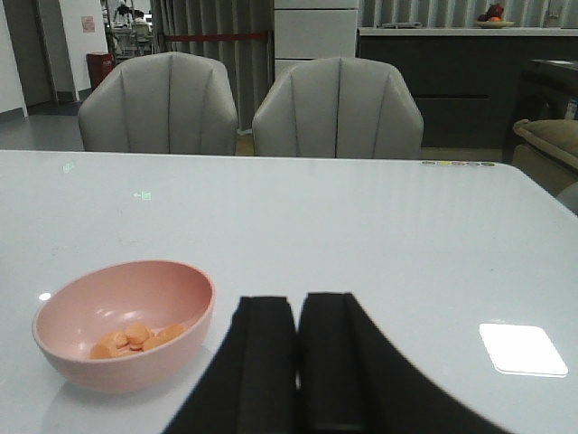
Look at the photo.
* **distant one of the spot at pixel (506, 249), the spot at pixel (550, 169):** The spot at pixel (550, 169).
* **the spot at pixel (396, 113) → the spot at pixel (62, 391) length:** 1.089 metres.
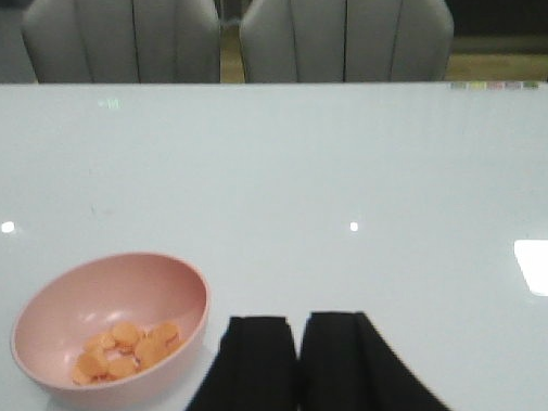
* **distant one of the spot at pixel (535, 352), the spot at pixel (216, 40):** The spot at pixel (216, 40).
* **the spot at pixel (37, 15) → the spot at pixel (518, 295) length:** 1.260 metres.
